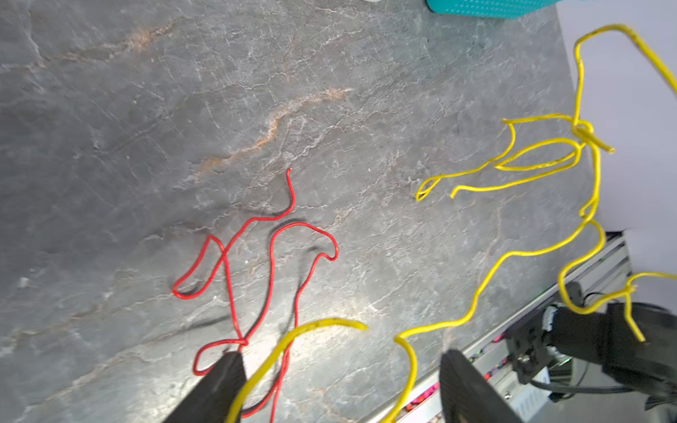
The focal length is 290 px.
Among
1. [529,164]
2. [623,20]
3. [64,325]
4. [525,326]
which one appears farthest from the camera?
[623,20]

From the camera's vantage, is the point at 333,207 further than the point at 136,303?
Yes

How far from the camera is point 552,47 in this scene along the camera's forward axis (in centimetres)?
51.9

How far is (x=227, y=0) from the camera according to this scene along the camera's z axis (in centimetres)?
24.9

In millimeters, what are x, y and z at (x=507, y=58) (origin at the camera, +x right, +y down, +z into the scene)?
(263, -222, 444)

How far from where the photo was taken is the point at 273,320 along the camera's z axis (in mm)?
247

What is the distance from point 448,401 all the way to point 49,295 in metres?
0.24

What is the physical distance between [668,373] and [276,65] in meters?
0.48

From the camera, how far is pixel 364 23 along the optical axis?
31.8 cm

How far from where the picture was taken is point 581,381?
454mm

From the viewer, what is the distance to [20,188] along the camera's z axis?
0.592 feet

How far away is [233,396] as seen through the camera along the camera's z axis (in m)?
0.09

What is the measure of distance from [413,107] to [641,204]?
0.54m

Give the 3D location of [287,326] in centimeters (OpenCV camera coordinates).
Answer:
(-4.4, 9.3, 25.3)

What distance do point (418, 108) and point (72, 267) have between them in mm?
346

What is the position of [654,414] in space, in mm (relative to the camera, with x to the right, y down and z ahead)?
(617, 371, 572)

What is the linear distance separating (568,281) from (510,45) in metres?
0.37

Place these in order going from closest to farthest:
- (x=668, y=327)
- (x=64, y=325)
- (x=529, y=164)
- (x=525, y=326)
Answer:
(x=64, y=325)
(x=668, y=327)
(x=525, y=326)
(x=529, y=164)

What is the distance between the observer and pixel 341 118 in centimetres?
29.4

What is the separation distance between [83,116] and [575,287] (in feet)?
2.11

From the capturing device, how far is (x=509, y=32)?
45.4cm

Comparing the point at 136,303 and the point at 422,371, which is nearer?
the point at 136,303

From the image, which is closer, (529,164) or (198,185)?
(198,185)
